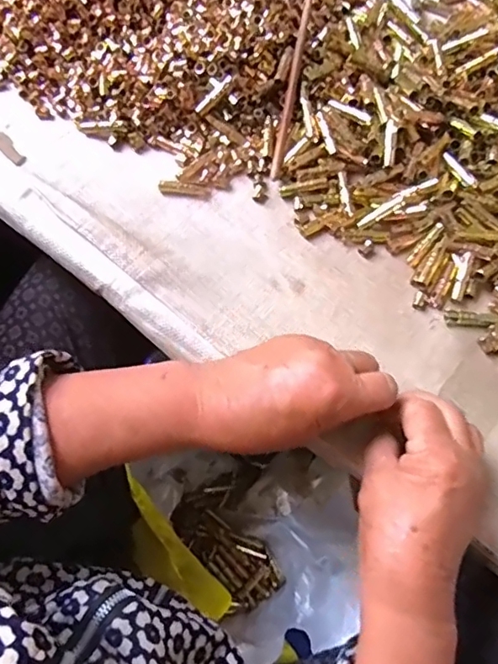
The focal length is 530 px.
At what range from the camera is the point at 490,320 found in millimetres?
399

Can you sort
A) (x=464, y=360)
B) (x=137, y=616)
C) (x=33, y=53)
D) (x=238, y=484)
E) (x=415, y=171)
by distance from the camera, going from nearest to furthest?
(x=137, y=616)
(x=464, y=360)
(x=415, y=171)
(x=33, y=53)
(x=238, y=484)

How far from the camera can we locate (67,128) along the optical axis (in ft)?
1.534

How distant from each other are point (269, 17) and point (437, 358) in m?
0.335

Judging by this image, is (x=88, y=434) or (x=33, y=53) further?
(x=33, y=53)

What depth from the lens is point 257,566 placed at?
60.3cm

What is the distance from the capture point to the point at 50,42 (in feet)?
1.554

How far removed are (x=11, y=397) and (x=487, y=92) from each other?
1.457ft

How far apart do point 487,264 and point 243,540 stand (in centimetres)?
40.8

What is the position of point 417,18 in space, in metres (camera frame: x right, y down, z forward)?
(0.168, -0.313, 0.522)

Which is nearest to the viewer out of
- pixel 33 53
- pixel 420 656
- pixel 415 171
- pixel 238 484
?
pixel 420 656

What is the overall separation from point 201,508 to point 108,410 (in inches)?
14.89

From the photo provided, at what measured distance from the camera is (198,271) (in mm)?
410

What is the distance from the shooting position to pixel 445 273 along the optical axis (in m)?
0.412

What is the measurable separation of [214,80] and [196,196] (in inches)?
4.21

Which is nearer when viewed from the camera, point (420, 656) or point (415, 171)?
point (420, 656)

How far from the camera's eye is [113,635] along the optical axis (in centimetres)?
31.5

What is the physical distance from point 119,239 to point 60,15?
0.761ft

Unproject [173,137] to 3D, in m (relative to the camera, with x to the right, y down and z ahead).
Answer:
(-0.065, -0.169, 0.459)

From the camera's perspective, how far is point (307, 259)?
1.386ft

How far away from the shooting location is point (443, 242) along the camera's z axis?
41.3 centimetres

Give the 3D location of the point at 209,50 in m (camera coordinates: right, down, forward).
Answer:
(-0.034, -0.247, 0.460)

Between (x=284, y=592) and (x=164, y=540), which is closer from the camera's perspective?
(x=164, y=540)
